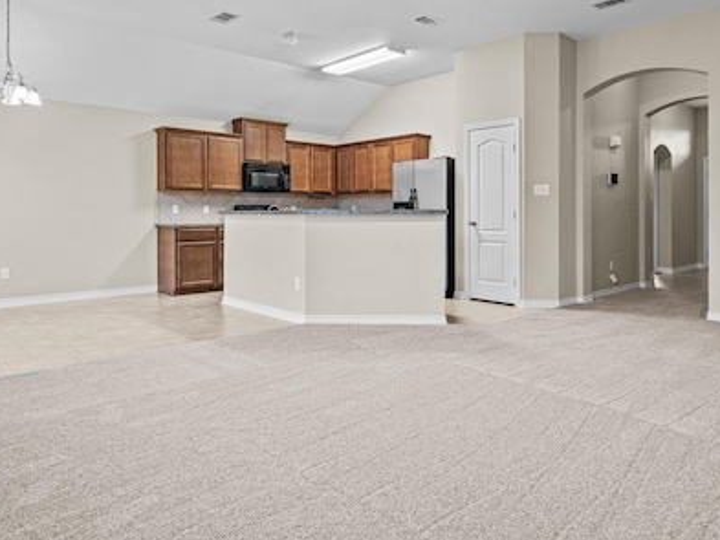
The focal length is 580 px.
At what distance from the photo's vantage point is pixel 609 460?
2.43m

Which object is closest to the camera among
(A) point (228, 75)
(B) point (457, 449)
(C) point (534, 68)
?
(B) point (457, 449)

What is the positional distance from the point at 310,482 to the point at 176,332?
333 cm

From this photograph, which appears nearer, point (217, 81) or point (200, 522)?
point (200, 522)

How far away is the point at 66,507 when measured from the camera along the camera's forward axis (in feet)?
6.73

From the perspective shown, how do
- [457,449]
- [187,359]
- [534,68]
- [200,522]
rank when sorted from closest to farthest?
[200,522], [457,449], [187,359], [534,68]

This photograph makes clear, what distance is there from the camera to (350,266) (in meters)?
5.57

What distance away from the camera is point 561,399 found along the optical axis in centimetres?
323

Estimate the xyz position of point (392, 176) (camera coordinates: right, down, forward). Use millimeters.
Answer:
(480, -1363, 8377)

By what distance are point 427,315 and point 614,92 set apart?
432 cm

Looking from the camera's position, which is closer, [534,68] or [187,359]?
[187,359]

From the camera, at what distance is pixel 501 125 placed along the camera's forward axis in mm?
6629

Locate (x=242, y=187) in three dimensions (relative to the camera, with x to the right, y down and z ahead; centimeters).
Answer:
(-174, -123, 855)

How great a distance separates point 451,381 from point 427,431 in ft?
2.79

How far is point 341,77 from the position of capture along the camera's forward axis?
8.49 m

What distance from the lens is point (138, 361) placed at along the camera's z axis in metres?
4.12

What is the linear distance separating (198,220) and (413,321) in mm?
4362

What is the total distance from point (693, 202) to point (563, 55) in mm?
5639

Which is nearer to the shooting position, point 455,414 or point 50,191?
point 455,414

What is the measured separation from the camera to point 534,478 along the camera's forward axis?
227 centimetres

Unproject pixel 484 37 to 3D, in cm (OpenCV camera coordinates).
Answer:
(141, -264, 648)

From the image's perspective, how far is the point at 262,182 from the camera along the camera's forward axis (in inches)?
343

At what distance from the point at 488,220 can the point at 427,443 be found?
464cm
